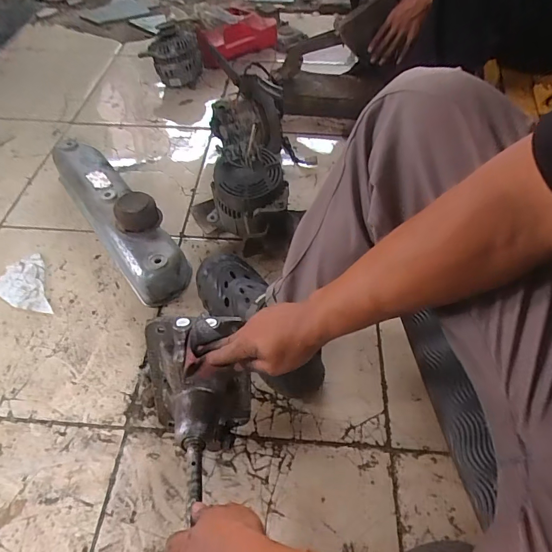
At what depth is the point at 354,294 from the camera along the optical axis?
36.6 cm

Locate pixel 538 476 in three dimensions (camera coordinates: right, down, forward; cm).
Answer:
(18.8, 14.4, 28.6)

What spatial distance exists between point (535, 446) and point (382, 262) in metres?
0.178

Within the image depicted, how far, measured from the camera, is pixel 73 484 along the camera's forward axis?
1.857ft

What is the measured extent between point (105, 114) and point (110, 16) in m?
0.705

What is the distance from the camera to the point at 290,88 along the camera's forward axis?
41.44 inches

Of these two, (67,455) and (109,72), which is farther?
(109,72)

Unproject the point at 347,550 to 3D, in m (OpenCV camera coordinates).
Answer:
(0.094, 0.359, 0.521)

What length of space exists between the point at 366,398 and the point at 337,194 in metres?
0.358

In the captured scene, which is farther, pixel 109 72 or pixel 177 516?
pixel 109 72

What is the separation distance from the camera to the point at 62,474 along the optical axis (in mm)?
573

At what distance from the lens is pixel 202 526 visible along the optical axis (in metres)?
0.360

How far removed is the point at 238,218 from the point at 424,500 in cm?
54.3

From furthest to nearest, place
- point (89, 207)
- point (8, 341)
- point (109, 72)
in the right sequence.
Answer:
point (109, 72), point (89, 207), point (8, 341)

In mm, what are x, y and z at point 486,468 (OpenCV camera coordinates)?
(233, 213, 440)

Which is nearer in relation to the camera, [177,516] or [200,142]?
[177,516]

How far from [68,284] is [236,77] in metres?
0.586

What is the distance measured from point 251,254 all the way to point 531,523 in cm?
61.5

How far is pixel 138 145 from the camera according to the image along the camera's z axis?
1067 mm

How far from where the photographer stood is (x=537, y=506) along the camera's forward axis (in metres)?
0.273

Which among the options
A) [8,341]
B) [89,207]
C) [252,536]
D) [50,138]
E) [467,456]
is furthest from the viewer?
[50,138]

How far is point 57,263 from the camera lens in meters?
0.806

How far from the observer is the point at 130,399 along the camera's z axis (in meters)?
0.637
